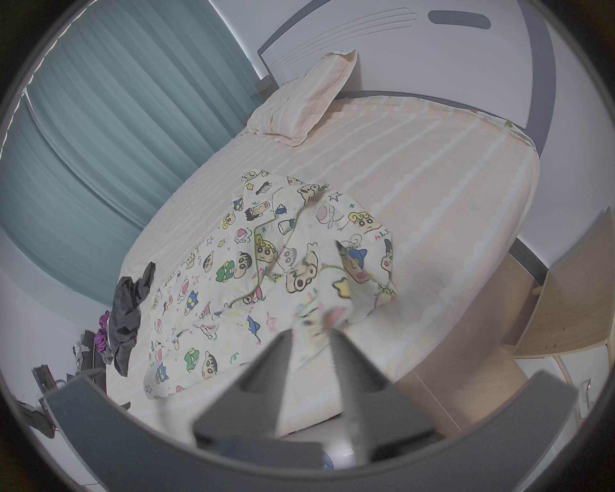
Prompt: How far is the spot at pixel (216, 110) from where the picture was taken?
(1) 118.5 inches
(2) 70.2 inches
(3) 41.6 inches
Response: 3

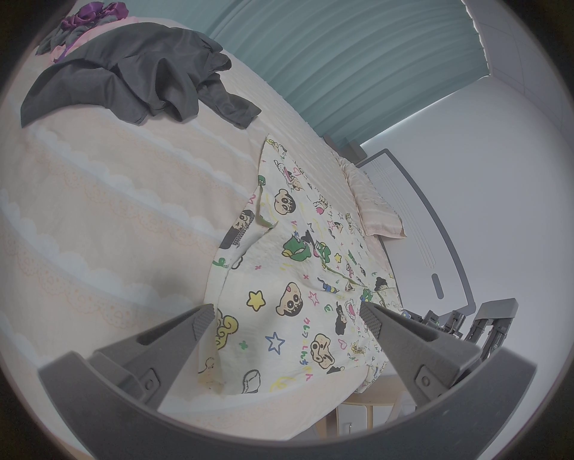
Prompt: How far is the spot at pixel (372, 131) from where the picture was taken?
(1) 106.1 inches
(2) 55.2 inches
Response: 2

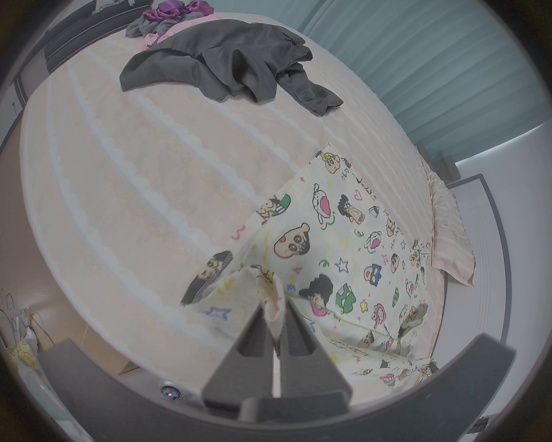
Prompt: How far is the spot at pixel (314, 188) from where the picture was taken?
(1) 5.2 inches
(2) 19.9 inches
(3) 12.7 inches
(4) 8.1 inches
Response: 4

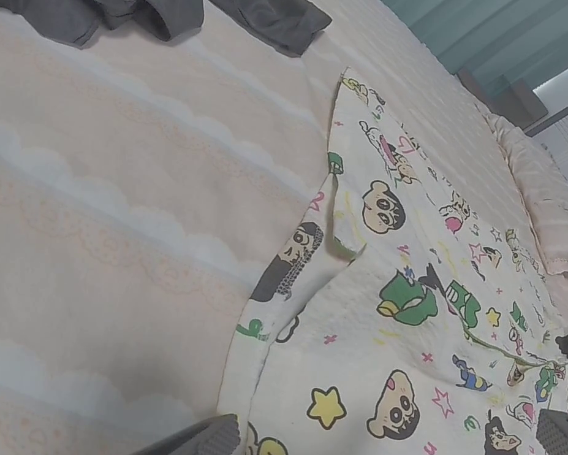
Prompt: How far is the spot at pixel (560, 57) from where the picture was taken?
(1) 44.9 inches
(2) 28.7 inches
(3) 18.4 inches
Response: 1

